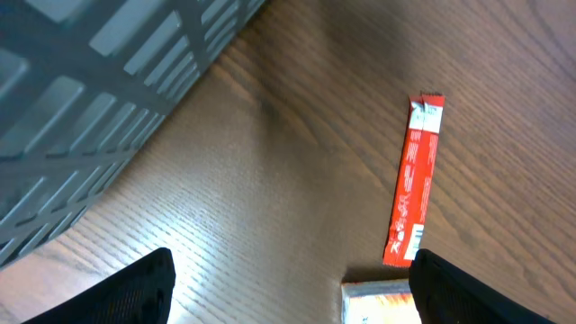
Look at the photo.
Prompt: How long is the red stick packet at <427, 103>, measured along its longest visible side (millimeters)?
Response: 158

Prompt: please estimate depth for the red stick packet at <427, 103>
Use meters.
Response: 0.263

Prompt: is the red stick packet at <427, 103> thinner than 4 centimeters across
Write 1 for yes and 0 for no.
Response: 1

